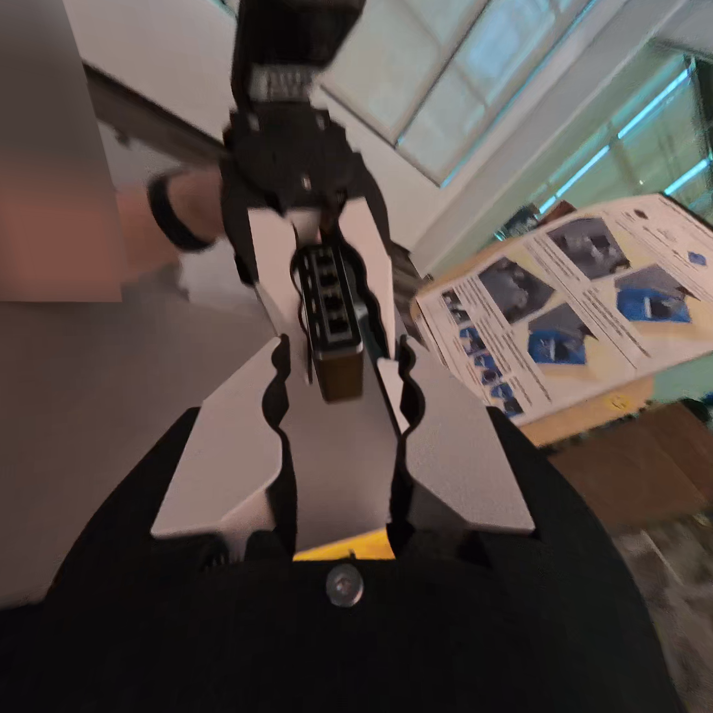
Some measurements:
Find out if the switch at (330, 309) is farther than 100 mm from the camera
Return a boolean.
True

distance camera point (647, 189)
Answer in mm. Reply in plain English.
The camera sees point (647, 189) at a depth of 4245 mm.

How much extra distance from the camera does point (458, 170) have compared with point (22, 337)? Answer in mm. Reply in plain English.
The difference in camera distance, point (458, 170) minus point (22, 337), is 2951 mm.

